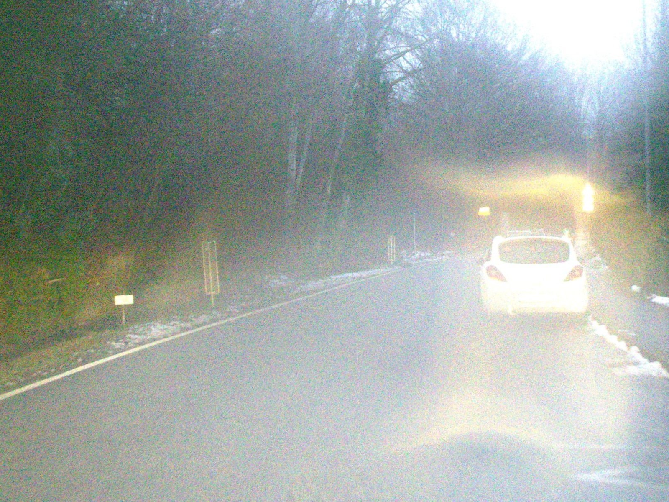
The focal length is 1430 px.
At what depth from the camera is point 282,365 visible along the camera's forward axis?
16.2 metres

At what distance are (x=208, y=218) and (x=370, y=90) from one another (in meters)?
24.9

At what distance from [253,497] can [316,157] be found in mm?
45166

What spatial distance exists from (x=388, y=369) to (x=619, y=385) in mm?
2624

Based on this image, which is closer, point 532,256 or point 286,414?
point 286,414

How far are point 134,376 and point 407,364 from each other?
10.4ft

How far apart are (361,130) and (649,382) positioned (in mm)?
45435

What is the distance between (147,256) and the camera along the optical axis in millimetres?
33224

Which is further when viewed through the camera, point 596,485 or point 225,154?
point 225,154

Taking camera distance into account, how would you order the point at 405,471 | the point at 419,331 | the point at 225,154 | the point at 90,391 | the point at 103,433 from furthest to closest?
the point at 225,154 > the point at 419,331 > the point at 90,391 > the point at 103,433 > the point at 405,471

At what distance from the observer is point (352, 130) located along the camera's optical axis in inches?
2194

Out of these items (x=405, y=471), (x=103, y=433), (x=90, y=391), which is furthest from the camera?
(x=90, y=391)

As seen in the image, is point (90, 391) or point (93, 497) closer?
point (93, 497)

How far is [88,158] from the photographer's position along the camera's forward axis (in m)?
24.2

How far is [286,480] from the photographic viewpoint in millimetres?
8798

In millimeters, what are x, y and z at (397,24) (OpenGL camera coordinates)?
(2244, 7969, -50723)

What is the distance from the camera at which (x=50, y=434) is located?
1067 cm

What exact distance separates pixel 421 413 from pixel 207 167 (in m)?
26.7

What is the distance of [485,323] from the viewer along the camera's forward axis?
73.6 feet

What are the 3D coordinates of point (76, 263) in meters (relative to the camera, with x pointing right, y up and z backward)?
(-4.68, -0.22, -25.97)

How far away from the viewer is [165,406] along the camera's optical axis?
12.5 meters

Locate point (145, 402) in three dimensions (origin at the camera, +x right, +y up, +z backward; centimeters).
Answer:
(-167, -132, -1264)

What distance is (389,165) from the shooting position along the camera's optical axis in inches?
2433
